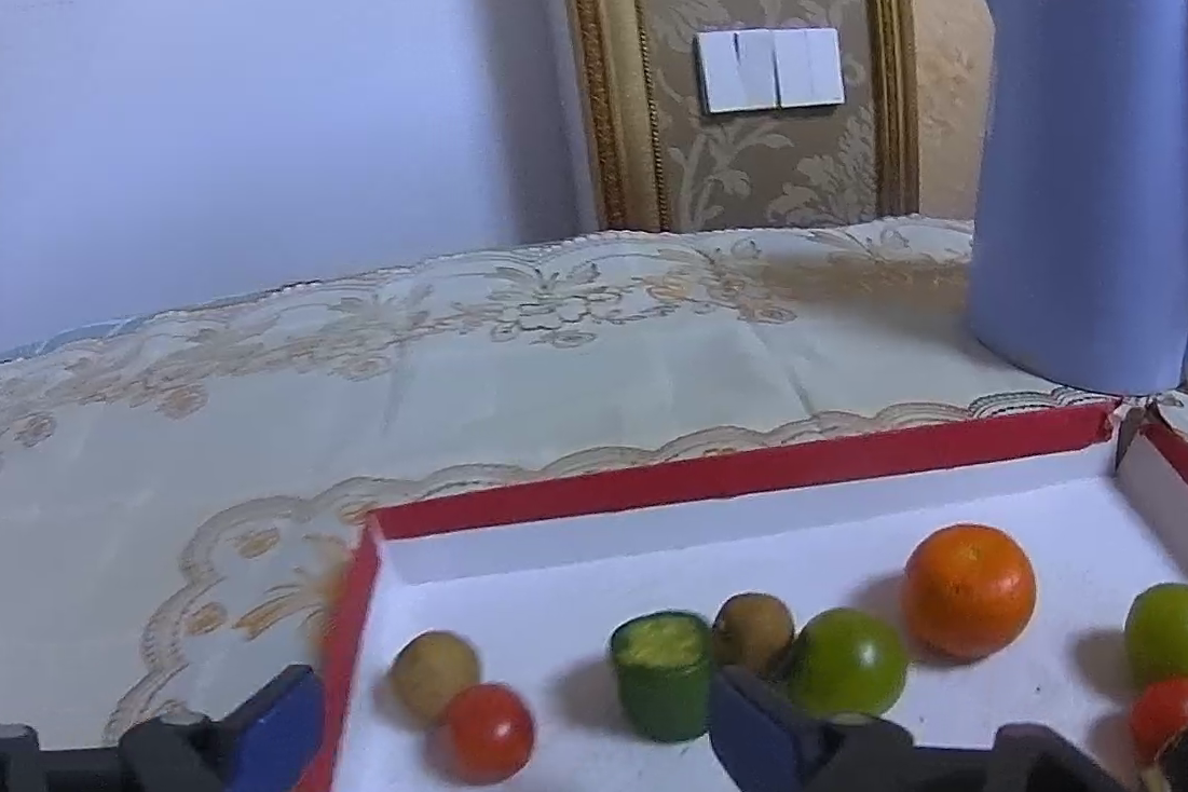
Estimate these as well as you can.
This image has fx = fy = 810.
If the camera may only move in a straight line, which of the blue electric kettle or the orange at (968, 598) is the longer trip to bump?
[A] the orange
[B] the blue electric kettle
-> [B] the blue electric kettle
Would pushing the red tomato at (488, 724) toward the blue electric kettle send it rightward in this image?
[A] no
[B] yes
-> [B] yes
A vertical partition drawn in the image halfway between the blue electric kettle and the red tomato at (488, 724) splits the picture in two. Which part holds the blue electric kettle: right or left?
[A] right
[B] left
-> [A] right
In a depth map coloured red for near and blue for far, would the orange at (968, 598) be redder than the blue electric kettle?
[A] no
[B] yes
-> [B] yes
